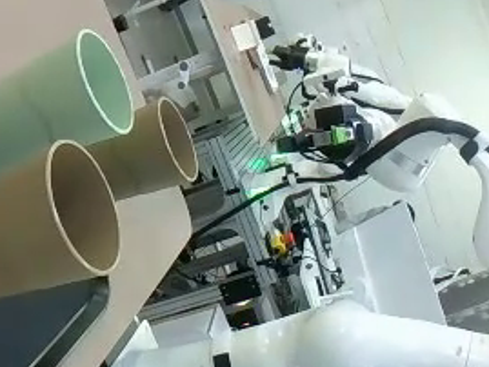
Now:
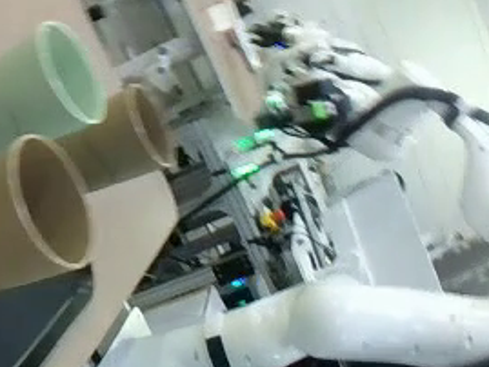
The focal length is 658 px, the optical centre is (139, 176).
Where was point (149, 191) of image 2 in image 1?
[168, 205]
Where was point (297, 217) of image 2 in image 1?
[306, 241]
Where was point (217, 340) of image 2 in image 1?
[224, 358]
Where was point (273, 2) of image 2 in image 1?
[295, 25]
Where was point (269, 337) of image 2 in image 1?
[276, 358]
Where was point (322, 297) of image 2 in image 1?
[330, 322]
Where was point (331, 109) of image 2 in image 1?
[352, 136]
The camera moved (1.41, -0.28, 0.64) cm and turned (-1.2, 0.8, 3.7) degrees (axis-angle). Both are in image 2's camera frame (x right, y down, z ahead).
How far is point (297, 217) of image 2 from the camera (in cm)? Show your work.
Match in image 1: (306, 241)
Lens distortion: small
With the camera's turn undone = (306, 241) rotated by (1.2, -0.8, -3.7) degrees = (299, 216)
Shift in x = 299 − 297 = 2 px, too small to triangulate
Depth by eye ≈ 279.7 cm
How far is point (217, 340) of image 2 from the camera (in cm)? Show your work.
Match in image 1: (224, 358)
Lens distortion: too large to triangulate
Depth by eye ≈ 95.1 cm
